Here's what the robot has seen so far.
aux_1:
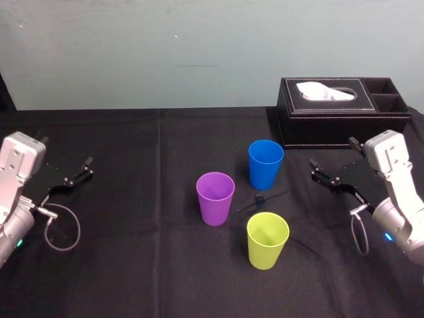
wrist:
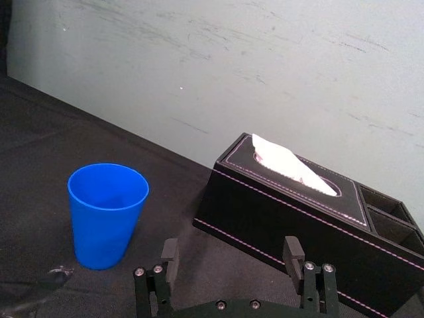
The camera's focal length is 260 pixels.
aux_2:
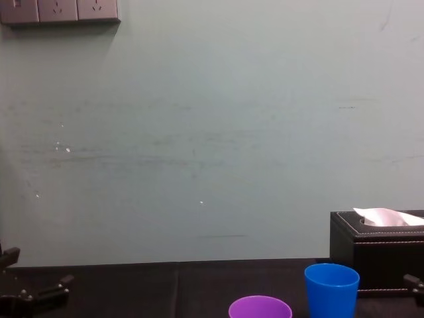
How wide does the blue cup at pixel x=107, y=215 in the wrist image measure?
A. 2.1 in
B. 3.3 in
A. 2.1 in

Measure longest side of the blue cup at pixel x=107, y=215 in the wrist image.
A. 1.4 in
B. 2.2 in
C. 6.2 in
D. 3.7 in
D. 3.7 in

